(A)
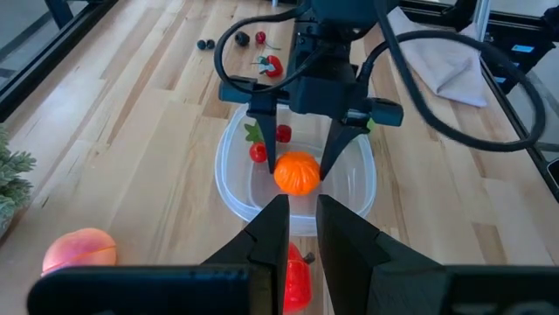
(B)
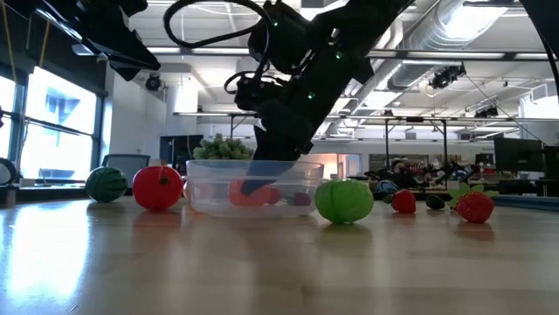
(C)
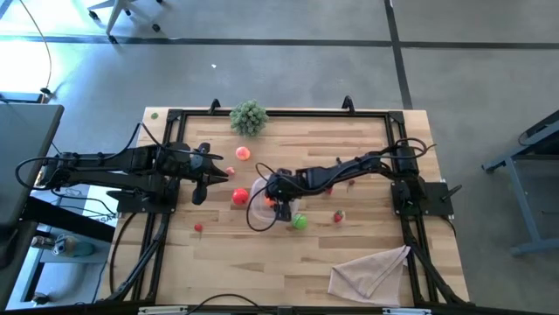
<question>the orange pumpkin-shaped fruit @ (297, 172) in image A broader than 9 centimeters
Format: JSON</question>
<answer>{"result": false}</answer>
